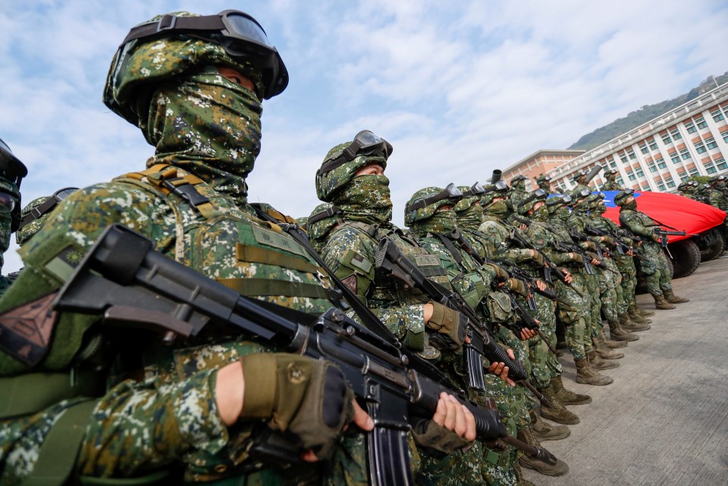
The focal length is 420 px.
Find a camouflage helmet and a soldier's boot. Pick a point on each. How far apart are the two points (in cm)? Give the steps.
Camouflage helmet: at (188, 55), depth ≈ 79.8 cm
Soldier's boot: at (539, 462), depth ≈ 155.2 cm
Difference in the image plane ≈ 152.0 cm
Depth difference = 155.2 - 79.8 = 75.4 cm
Total distance = sqrt(difference in the image plane^2 + depth difference^2) = sqrt(152.0^2 + 75.4^2) = 169.7 cm
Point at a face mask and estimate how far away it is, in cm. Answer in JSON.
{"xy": [207, 130], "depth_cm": 81.1}
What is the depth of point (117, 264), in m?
0.559
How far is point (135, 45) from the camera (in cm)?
82.4
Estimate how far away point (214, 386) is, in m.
0.564
